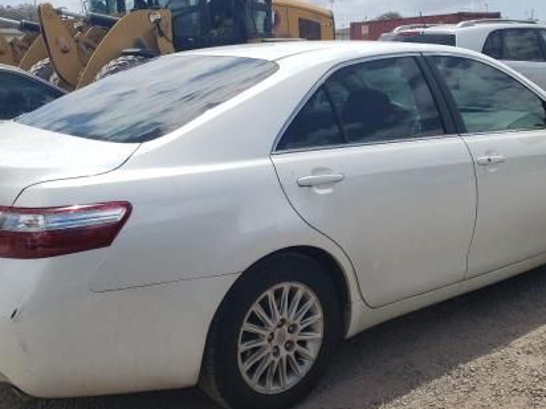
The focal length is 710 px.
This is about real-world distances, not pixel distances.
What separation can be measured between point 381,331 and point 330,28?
12.0 meters

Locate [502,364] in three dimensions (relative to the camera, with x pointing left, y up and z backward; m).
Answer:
(-1.19, -0.83, -3.63)

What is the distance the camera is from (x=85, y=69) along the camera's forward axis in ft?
37.5

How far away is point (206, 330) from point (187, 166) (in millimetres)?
660

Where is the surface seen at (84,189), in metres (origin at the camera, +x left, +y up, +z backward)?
(0.69, 0.05, -2.58)

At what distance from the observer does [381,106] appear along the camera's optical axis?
363cm

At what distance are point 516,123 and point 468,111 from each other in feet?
1.59

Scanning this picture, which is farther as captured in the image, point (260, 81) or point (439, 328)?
point (439, 328)

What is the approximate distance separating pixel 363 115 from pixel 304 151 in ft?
1.65

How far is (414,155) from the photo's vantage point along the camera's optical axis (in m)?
3.58

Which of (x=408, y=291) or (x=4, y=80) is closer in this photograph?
(x=408, y=291)

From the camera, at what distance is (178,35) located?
39.9 feet

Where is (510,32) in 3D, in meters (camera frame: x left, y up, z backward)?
(-3.29, 2.38, -9.82)

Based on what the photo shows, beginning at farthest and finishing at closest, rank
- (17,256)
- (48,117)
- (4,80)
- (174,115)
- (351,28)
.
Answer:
(351,28) > (4,80) > (48,117) > (174,115) > (17,256)

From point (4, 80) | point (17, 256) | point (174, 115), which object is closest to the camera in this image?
point (17, 256)

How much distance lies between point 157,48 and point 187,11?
836mm

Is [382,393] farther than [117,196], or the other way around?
[382,393]

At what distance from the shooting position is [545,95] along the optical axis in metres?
4.52

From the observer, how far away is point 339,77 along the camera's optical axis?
3.47m

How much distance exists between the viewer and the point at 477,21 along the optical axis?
10.7 m

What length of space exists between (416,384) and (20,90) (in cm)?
455

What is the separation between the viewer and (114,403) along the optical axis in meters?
3.31

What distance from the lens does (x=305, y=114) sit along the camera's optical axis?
3.26 metres
